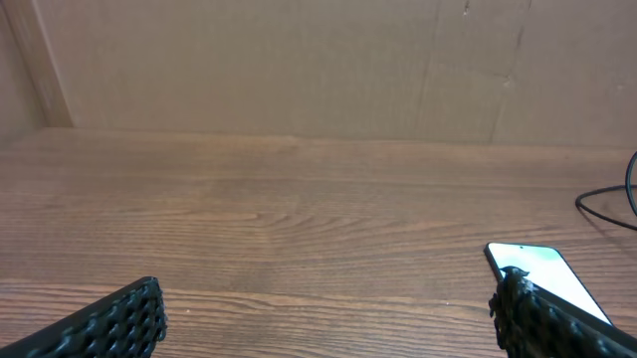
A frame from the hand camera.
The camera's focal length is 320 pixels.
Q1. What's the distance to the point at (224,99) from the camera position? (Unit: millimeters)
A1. 597 millimeters

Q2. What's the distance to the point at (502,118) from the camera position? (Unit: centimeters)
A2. 59.5 centimeters

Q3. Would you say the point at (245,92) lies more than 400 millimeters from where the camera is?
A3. Yes

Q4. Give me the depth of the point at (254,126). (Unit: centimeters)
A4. 62.1 centimeters

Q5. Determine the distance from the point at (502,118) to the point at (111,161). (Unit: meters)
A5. 0.681 meters

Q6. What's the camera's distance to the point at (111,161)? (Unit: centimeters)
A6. 51.6 centimeters

